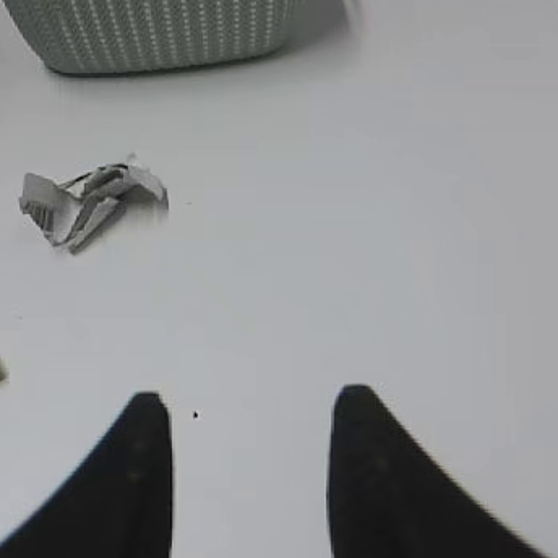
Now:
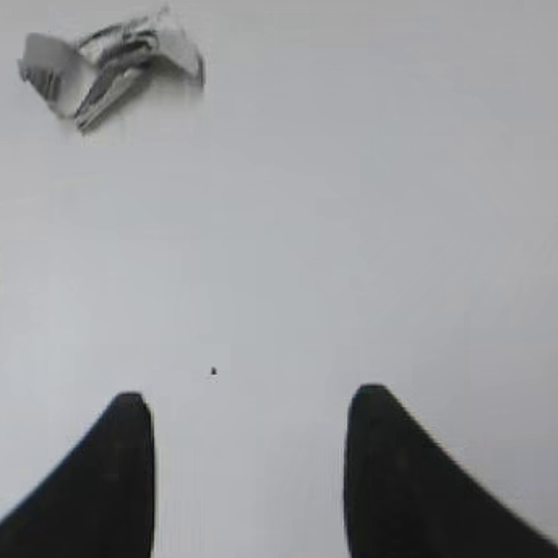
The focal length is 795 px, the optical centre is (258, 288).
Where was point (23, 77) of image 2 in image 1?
[23, 210]
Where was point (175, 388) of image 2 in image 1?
hidden
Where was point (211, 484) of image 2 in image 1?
[206, 509]
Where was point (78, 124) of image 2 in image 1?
[69, 247]
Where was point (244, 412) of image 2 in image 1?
[228, 447]
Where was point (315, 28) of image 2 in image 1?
[254, 156]
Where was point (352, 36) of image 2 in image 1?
[285, 158]
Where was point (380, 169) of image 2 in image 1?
[320, 246]
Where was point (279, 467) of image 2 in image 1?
[265, 488]
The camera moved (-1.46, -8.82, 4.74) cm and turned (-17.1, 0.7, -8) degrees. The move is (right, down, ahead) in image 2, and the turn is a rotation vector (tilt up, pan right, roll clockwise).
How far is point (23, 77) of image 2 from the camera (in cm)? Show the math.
Match in image 1: (23, 210)
Lens distortion: small
With the camera's turn undone = (23, 210) rotated by (17.1, -0.7, 8) degrees = (24, -82)
Shift in y = -82 - 77 = -159 px
Pixels from centre = -82 - 288 = -370 px
Depth = (focal length · move down - pixels from centre · move ahead) / shift = (795 · (-8.82) - (-370) · 4.74) / (-159) = (-7011.9 - (-1753.8)) / (-159) = -5258.1 / (-159) = 33.1 cm
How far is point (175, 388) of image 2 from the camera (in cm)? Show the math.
Match in image 1: hidden, so can't triangulate
Estimated depth ≈ 31.6 cm
